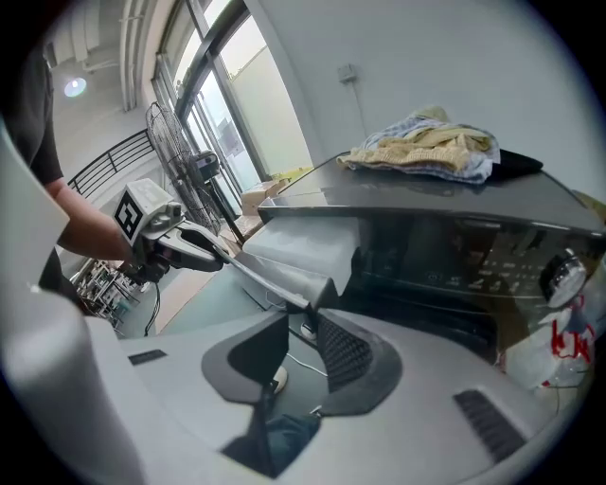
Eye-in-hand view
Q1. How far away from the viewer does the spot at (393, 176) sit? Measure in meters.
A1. 0.169m or so.

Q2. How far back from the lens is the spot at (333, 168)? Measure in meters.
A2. About 0.321m.

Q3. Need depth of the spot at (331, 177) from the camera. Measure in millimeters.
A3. Its depth is about 256mm.

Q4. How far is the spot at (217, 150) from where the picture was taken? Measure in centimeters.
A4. 149.0cm, roughly.

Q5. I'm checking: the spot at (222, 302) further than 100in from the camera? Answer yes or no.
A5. No.

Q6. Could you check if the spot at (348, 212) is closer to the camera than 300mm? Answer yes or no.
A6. Yes.

